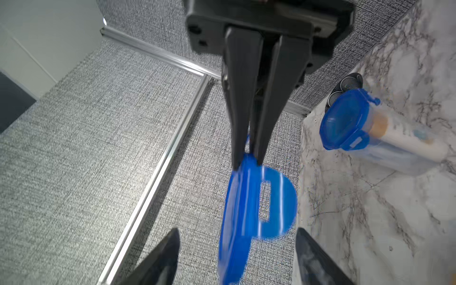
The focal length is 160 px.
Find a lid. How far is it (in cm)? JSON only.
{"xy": [342, 135], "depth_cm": 22.1}
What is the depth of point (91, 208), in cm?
45.3
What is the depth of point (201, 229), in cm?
49.6
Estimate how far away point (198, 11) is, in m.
0.079
